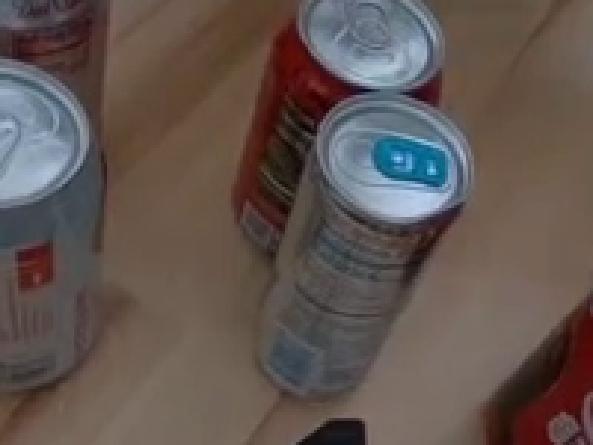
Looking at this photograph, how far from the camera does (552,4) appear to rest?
57.3 centimetres

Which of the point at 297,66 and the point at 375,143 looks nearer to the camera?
the point at 375,143

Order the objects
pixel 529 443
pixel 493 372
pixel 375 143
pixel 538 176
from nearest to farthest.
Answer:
pixel 375 143 → pixel 529 443 → pixel 493 372 → pixel 538 176

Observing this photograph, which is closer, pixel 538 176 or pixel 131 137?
pixel 131 137

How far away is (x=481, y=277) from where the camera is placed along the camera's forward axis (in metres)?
0.455

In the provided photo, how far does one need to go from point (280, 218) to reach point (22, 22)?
4.90 inches

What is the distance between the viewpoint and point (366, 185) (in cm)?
30.2

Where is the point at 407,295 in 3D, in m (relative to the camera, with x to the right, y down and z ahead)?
(0.040, 0.026, 0.340)

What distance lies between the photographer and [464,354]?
1.407 ft

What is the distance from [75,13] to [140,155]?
11.4 cm

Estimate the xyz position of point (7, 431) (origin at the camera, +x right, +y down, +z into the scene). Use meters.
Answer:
(-0.107, 0.079, 0.373)

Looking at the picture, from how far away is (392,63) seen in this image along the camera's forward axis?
1.135 feet

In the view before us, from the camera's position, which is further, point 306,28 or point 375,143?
point 306,28

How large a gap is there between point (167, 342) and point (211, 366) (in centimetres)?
2.1

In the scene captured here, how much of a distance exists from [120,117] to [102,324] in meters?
0.107

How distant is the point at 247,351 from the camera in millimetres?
410

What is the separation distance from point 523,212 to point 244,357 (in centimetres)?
16.8

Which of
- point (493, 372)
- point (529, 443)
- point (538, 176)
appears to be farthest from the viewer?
point (538, 176)

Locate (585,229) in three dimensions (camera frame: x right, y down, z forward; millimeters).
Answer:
(150, 4, 484)

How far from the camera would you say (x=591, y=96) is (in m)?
0.538

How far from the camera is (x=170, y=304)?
16.34 inches

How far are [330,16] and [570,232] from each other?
198 millimetres

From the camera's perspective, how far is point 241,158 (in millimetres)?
428
